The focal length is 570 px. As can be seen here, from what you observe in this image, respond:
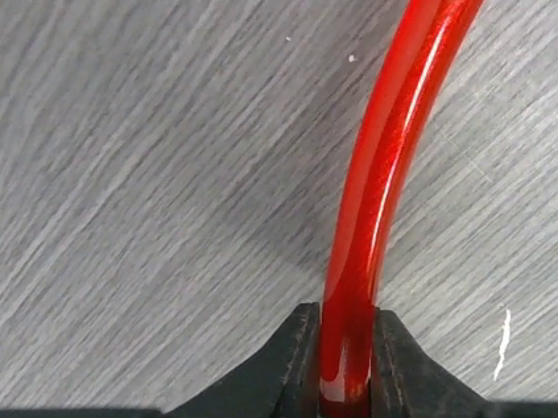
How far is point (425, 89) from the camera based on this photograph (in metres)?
0.110

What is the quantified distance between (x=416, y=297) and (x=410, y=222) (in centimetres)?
2.4

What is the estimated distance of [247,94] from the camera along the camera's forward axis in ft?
0.467

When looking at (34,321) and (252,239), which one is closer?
(252,239)

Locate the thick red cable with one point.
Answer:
(393, 121)

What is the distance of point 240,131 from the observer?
0.481 feet

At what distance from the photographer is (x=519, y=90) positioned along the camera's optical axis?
131mm

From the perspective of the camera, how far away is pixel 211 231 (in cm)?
16.0

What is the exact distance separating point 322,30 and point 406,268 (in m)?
0.067

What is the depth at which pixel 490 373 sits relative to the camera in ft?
0.548

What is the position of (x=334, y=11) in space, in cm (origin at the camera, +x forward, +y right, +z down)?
(13.1, 1.3, -4.5)

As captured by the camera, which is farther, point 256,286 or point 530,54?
point 256,286

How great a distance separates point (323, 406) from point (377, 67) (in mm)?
83

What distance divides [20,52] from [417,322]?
0.411 ft

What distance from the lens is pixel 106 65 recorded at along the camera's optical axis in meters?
0.145

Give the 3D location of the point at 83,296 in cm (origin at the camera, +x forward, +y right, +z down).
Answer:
(17.6, -5.7, 2.6)

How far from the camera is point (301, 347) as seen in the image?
105 mm

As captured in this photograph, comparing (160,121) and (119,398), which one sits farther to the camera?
(119,398)
